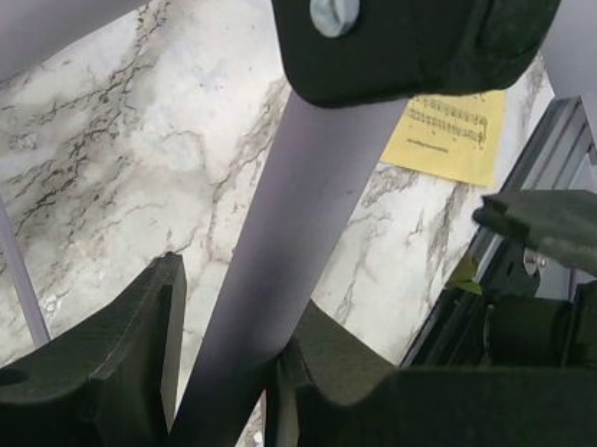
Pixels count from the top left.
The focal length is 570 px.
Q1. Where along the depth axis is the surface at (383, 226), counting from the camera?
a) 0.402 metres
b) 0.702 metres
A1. a

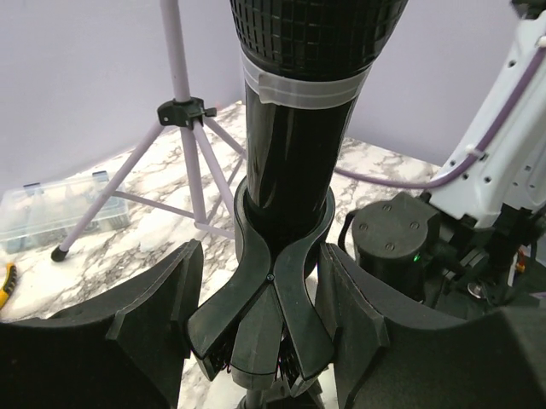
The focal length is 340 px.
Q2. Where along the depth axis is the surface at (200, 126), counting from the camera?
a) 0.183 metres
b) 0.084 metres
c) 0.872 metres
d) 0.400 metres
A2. d

